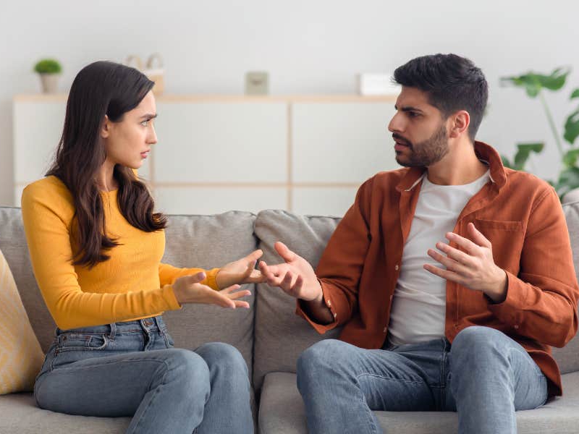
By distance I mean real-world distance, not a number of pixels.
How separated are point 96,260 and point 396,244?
0.80 m

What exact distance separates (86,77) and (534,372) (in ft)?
4.16

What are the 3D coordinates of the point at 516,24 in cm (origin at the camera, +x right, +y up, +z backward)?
(148, 125, -504)

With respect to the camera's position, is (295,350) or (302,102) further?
(302,102)

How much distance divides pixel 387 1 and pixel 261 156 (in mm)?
1331

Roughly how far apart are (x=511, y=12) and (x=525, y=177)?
3310 mm

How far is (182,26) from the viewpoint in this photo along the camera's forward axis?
4.99 meters

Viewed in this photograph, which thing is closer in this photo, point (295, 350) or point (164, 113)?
point (295, 350)

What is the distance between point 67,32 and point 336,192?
6.69ft

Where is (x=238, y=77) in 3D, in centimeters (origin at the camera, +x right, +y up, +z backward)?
(-33, 91, -505)

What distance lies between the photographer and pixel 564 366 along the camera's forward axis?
6.98 ft

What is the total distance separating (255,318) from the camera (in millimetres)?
2199

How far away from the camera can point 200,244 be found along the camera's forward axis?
220 centimetres

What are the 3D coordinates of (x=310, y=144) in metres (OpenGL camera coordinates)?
(0.13, 0.45, -4.72)

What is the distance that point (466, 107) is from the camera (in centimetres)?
218

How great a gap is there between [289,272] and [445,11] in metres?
3.60

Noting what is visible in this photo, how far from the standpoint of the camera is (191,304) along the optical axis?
2.15 m

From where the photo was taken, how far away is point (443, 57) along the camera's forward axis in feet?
7.15

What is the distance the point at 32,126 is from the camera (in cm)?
471

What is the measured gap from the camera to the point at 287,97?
4.70 m

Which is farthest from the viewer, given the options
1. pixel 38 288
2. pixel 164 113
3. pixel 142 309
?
pixel 164 113

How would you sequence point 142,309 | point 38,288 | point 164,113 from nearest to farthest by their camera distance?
1. point 142,309
2. point 38,288
3. point 164,113

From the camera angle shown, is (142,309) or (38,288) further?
(38,288)
